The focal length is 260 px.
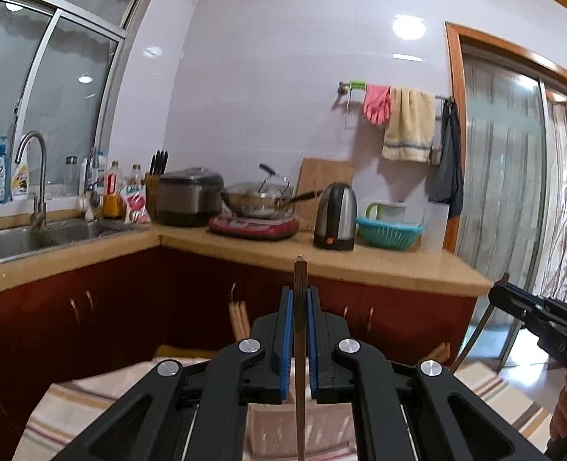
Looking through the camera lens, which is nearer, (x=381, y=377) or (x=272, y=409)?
(x=381, y=377)

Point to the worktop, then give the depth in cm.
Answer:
[385, 269], 72.4 cm

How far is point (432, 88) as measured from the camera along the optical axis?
1049mm

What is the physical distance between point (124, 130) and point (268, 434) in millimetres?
1550

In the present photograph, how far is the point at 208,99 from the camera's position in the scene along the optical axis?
1.430 metres

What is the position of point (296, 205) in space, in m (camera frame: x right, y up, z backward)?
(0.062, 0.122, -1.270)

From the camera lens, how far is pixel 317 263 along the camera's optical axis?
0.736 metres

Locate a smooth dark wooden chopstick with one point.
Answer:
[299,381]

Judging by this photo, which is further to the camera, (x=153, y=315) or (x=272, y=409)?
(x=153, y=315)

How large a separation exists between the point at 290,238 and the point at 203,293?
15.82 inches

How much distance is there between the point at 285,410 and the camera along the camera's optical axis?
0.849 feet

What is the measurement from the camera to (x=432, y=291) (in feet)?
2.099

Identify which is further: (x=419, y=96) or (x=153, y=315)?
(x=419, y=96)

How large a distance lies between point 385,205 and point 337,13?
3.911 feet

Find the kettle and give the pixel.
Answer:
(337, 216)

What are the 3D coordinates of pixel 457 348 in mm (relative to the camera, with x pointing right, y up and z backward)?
(558, -386, -647)

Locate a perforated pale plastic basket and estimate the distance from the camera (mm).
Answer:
[283, 432], 271 mm

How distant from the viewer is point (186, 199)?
102.2cm

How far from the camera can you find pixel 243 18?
1.299 meters

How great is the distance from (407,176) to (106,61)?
1871 mm

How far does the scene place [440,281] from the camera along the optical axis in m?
0.632
